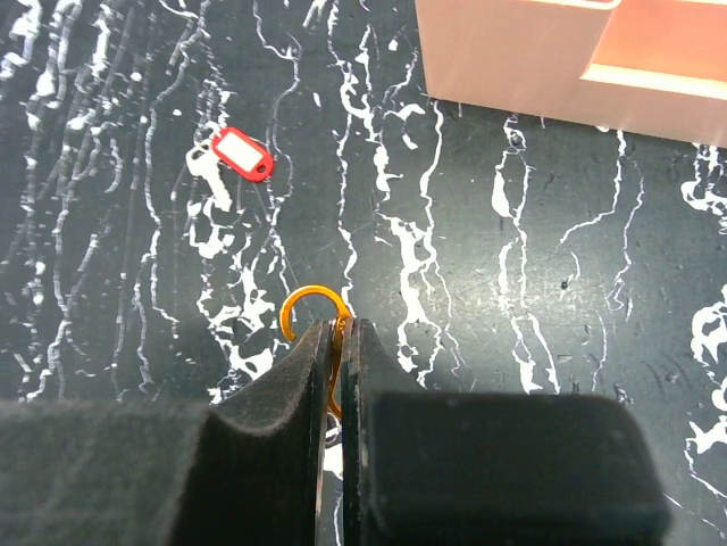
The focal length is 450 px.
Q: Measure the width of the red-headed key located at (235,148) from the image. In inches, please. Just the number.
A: 0.8
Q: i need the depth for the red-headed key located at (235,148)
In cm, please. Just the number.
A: 29.3
